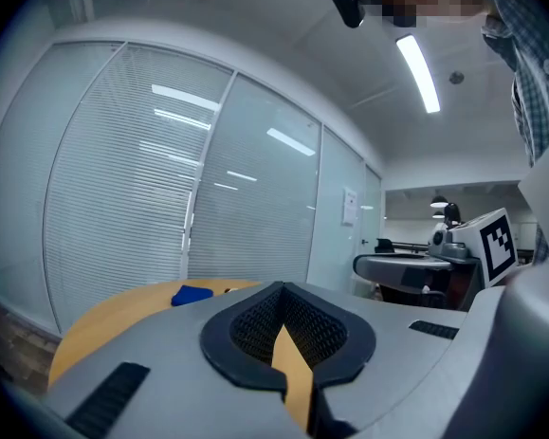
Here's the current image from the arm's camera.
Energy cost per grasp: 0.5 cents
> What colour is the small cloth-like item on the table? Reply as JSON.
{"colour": "blue"}
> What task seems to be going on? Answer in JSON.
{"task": "unclear; the gripper is over a table with a blue item on it"}
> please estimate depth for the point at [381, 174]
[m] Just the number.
2.400
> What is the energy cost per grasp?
The energy cost per grasp is 0.5 cents.
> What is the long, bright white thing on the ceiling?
A ceiling light
